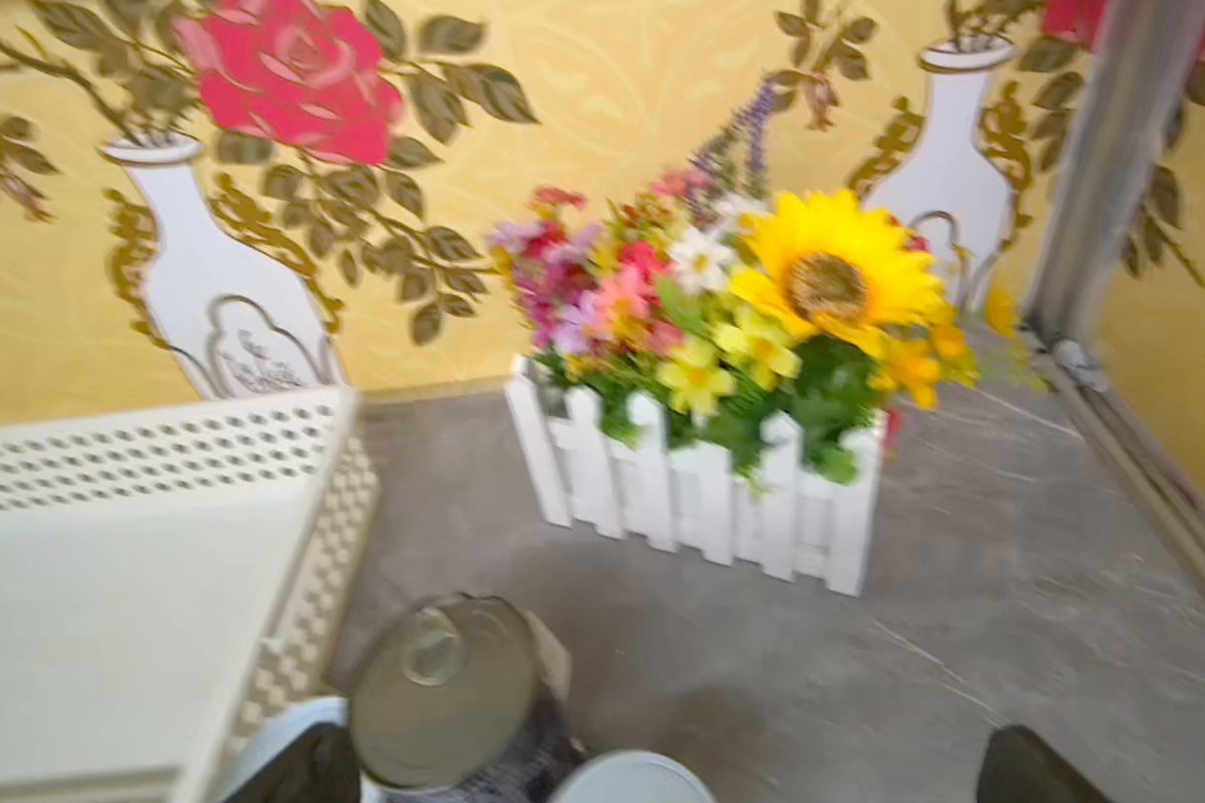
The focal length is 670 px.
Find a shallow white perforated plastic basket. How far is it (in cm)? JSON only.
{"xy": [6, 629], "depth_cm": 40.7}
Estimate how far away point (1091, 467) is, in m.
0.44
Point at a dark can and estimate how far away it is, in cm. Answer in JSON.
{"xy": [467, 749], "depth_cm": 23.2}
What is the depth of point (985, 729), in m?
0.33
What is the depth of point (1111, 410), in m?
0.50
